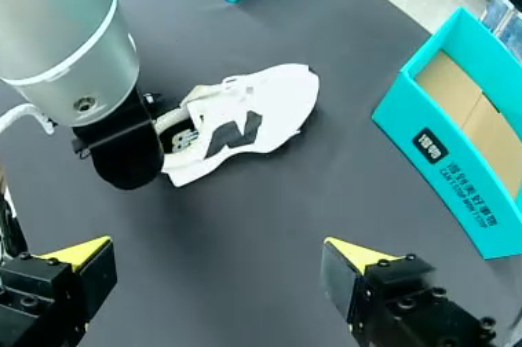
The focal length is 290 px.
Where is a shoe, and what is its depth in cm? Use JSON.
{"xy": [251, 112], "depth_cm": 43.0}
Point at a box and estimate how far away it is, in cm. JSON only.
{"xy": [468, 116], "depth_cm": 42.8}
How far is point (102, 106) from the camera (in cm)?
19.8
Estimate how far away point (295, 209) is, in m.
0.424
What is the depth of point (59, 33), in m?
0.124
